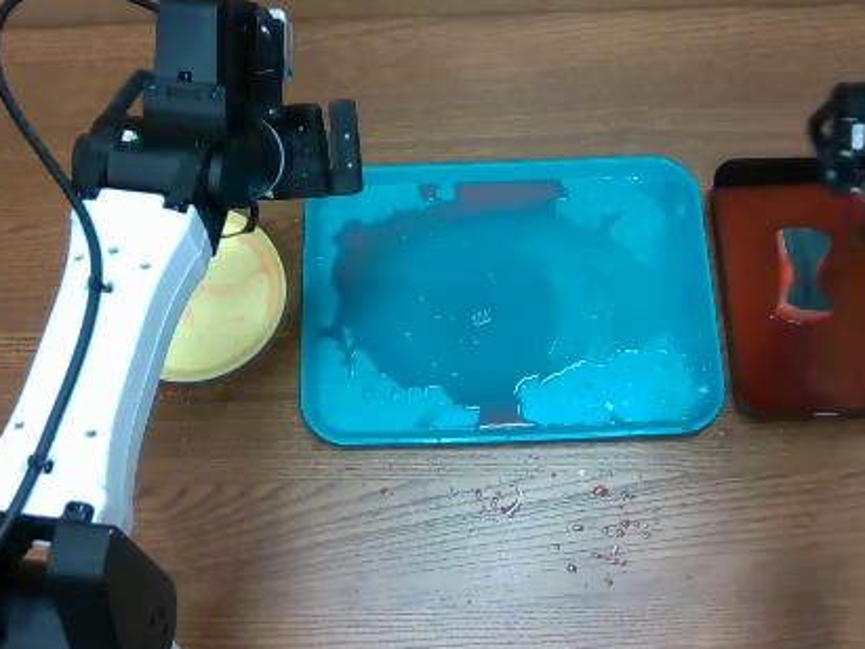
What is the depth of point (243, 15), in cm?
58.1
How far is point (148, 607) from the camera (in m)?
0.47
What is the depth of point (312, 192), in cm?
69.5
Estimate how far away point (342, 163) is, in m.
0.71
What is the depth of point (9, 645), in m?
0.46
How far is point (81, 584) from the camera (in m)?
0.41
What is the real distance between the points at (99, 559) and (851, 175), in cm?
47.6
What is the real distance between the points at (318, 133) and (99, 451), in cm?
32.2
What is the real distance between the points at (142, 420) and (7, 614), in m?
0.11
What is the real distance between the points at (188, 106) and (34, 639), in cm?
30.6
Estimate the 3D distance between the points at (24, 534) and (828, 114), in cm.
51.6
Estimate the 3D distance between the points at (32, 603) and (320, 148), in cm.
36.4
